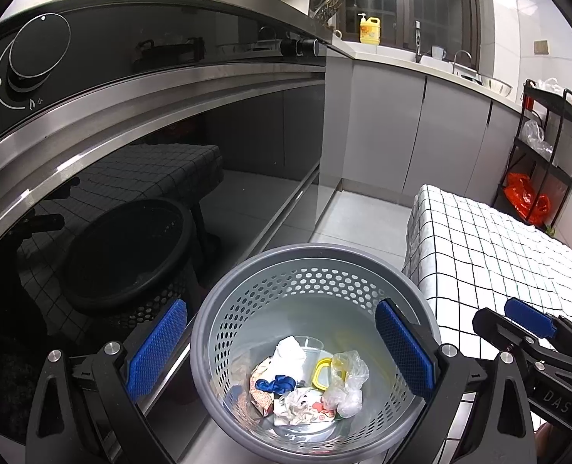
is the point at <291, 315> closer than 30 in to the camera yep
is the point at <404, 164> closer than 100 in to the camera yep
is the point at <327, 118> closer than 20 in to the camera nope
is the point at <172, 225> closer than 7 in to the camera nope
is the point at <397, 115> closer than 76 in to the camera yep
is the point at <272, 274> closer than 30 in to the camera yep
